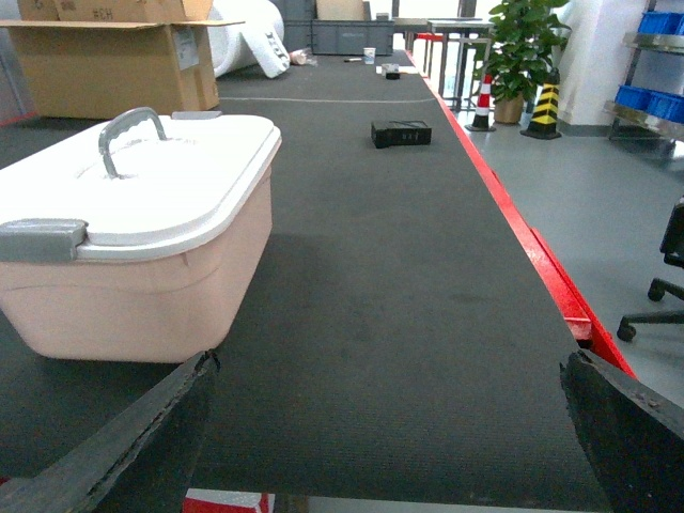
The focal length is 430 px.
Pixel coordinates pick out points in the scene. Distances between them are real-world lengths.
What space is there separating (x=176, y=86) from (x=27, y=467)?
1.092 meters

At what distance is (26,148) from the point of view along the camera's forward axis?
1.006 metres

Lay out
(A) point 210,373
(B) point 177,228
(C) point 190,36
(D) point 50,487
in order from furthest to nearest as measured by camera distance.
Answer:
(C) point 190,36 → (B) point 177,228 → (A) point 210,373 → (D) point 50,487

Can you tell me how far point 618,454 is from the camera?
0.085 meters

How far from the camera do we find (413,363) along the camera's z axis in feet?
1.330

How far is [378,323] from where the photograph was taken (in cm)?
45.5

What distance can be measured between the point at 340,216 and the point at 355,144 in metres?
0.407

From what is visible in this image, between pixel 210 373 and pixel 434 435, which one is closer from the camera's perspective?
pixel 210 373

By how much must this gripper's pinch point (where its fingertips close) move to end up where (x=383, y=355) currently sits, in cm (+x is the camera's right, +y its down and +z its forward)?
(2.3, 6.5, 31.4)

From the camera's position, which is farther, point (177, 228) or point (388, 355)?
point (388, 355)

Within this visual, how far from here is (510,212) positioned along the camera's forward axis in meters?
0.707

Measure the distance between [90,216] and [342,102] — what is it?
1.320 meters

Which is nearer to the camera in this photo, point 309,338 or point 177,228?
point 177,228

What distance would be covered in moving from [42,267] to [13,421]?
5.63 inches

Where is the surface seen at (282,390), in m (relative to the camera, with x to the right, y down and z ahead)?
(-0.060, 0.111, 0.378)

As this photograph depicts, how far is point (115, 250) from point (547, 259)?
20.17 inches

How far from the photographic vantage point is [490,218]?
684 millimetres

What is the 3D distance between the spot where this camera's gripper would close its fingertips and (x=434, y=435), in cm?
27.4

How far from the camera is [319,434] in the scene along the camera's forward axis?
13.63 inches

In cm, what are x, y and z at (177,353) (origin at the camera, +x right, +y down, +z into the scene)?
(-15.3, 7.8, 37.9)

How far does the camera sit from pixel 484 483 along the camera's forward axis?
12.66 inches

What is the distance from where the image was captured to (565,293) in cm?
52.0

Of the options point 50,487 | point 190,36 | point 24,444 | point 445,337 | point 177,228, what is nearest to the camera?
point 50,487

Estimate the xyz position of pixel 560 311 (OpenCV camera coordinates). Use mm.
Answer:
(235, 52, 476)

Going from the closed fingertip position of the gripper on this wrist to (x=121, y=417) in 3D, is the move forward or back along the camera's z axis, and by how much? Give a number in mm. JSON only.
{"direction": "back", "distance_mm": 23}

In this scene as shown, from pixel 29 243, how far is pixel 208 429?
0.190m

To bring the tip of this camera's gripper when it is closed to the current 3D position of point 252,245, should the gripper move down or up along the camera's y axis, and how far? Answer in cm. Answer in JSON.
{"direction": "up", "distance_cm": 4.5}
